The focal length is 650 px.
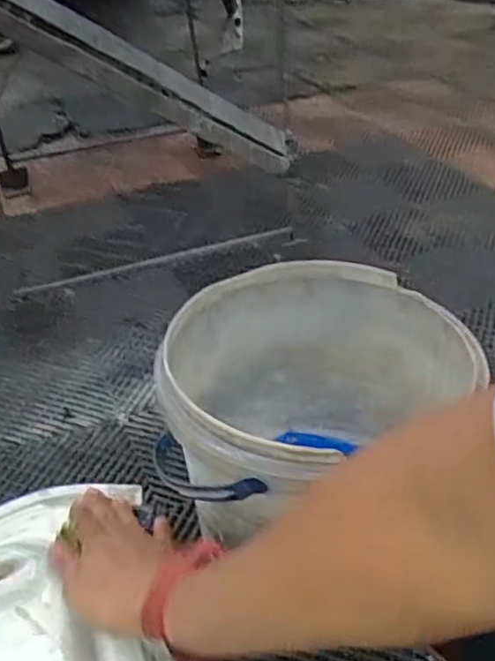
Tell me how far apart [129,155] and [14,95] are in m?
0.535

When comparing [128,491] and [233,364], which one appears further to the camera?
[233,364]

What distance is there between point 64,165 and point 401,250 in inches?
34.45

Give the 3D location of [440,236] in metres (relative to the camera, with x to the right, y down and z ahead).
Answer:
(0.408, -0.196, 1.383)

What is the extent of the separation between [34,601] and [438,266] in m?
0.993

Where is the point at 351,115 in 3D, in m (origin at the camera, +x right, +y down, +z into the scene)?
(0.299, -0.610, 1.918)

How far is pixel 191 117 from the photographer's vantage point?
109.3 cm

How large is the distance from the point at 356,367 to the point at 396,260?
0.632 meters

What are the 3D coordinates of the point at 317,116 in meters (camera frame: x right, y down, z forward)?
(0.199, -0.602, 1.902)

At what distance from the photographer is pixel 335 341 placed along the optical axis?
0.733 metres

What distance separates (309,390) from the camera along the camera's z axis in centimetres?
77.5

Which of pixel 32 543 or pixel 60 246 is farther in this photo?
pixel 60 246

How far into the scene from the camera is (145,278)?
4.198ft

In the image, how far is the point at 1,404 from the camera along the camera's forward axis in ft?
3.286

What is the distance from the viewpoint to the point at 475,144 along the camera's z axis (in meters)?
1.737

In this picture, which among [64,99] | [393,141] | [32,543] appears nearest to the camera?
[32,543]

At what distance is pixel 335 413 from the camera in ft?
2.617

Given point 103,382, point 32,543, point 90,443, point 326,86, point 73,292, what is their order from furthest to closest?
point 326,86 > point 73,292 > point 103,382 > point 90,443 > point 32,543

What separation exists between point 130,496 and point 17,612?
14.9 cm

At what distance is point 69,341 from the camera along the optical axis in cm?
112.7

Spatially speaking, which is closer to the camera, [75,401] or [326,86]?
[75,401]

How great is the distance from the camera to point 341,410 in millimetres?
792

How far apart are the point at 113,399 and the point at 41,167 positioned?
863mm
